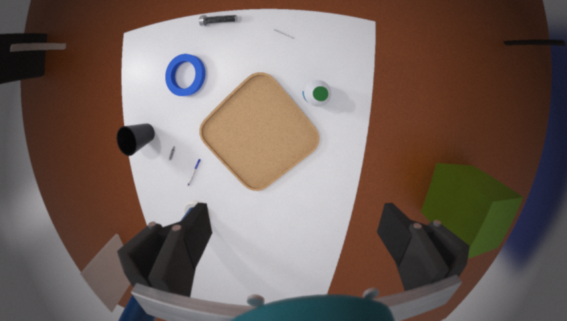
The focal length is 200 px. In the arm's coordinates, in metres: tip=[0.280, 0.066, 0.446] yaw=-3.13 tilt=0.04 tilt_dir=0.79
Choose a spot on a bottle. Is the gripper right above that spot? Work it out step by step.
Bottle: at (317, 93)
Spot straight below the gripper: (291, 119)
Offset right in the image: about 0.048 m
Offset up in the image: about 0.070 m
Image right, in the arm's axes = (cos(yaw), sin(yaw)) = (cos(-3.13), sin(-3.13)) = (-1.000, -0.012)
Image up, in the arm's axes = (-sin(yaw), cos(yaw)) = (0.012, -1.000)
Move = offset right * image right + offset up * image up = 0.048 * (-1.000, -0.012) + 0.070 * (0.012, -1.000) = (-0.047, -0.071) m
Target = tip + move = (0.280, 0.066) + (-0.047, -0.071) = (0.233, -0.005) m
Distance to move = sqrt((-0.047)^2 + (-0.071)^2) = 0.085 m
Lined up (within 0.02 m)? 0.085 >= 0.02, so no
